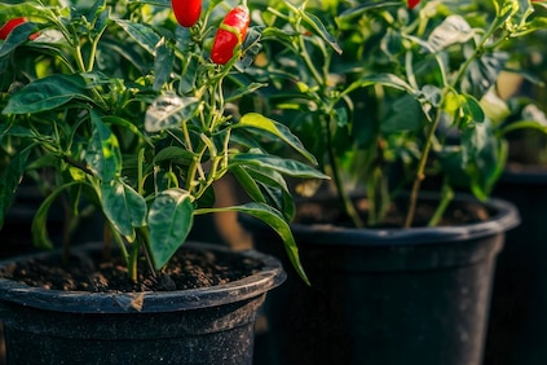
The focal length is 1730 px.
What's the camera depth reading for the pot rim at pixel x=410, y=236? 1.168 m
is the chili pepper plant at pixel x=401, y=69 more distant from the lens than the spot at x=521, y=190 Nope
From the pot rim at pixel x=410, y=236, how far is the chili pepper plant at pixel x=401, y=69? 0.113 m
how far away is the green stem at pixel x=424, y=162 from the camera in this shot 1.211 m
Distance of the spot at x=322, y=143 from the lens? 1.164 m
